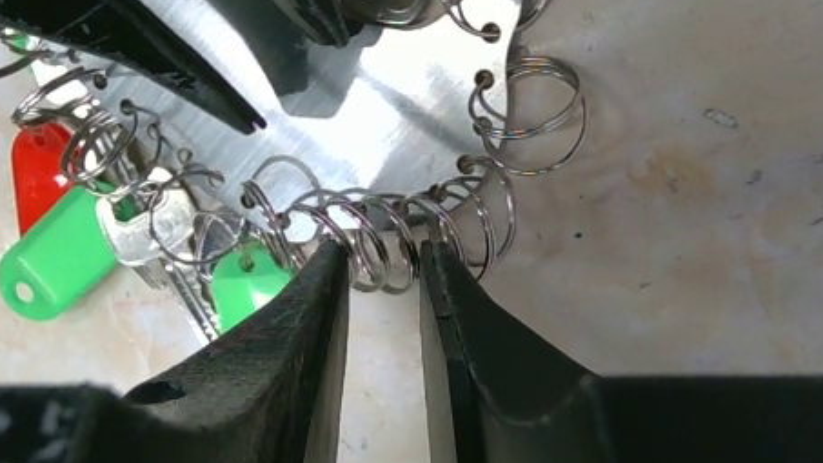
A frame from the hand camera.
Prompt: Scanning the photo from top to bottom, which of the red tag at (39, 180) or the green tag at (249, 278) would you reach first?
A) the red tag B) the green tag
Response: A)

Prompt: To shift the view from the red tag at (39, 180) toward the green tag at (249, 278), should the camera pan left or right?
A) right B) left
Response: A)

Prompt: If each object's y is its pixel distance from the top edge of the image, which is farther from zero, the green tag at (249, 278) or the red tag at (39, 180)?
A) the green tag B) the red tag
Response: A)

Prompt: To measure how far the red tag at (39, 180) is from the gripper, holding the tape's zero end at the gripper, which way would the tape run as seen from the camera, left or right?
A) right B) left
Response: B)

